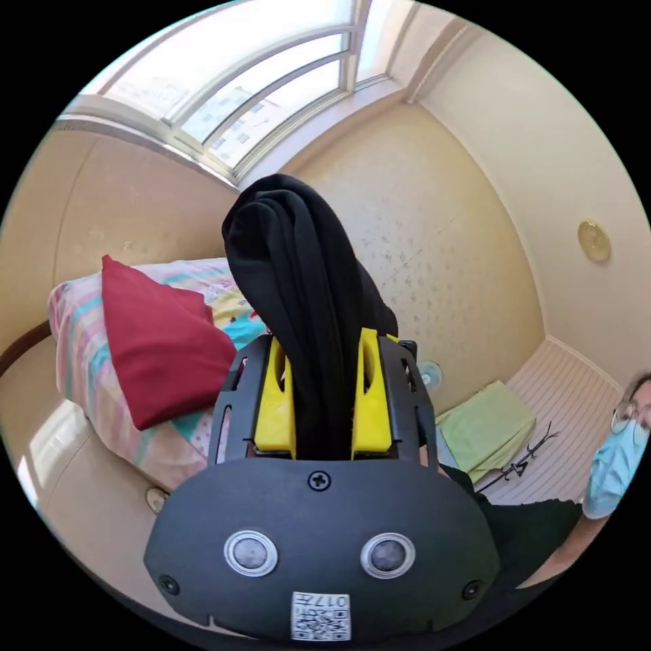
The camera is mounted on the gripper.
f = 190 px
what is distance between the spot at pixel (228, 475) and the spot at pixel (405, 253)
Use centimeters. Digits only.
191.0

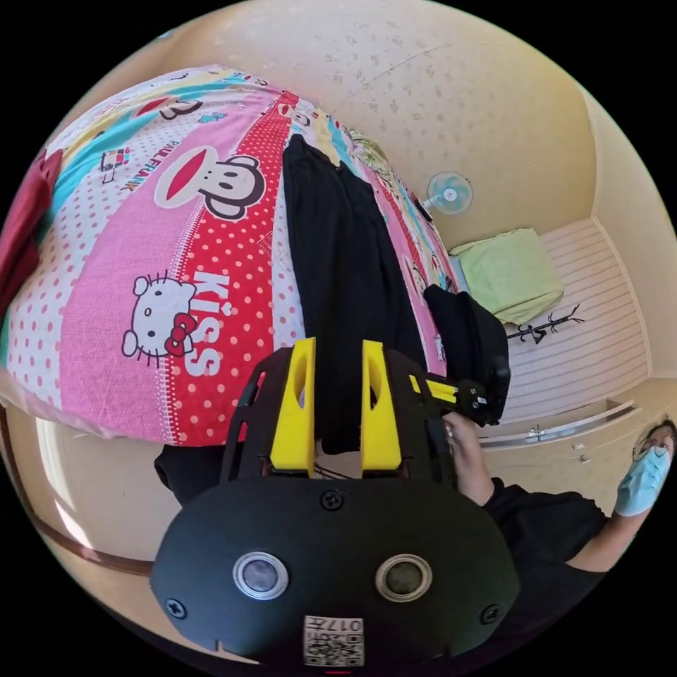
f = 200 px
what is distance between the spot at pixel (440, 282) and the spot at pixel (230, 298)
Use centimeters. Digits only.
96.0

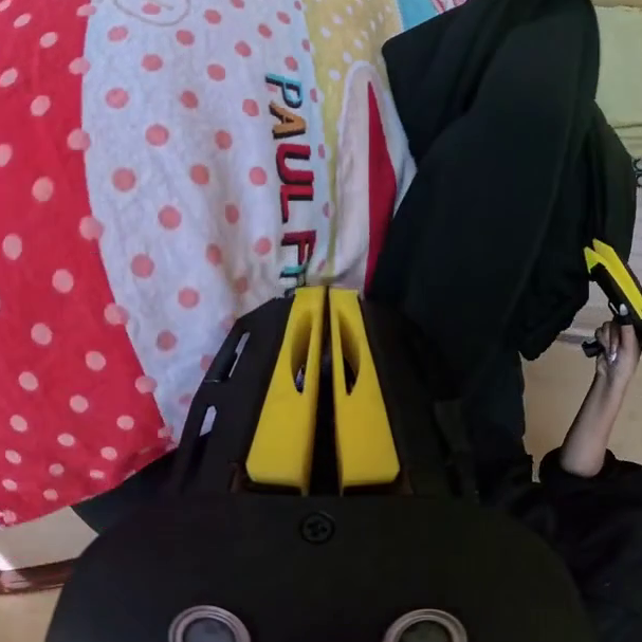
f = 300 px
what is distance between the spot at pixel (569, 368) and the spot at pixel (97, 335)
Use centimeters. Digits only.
167.8

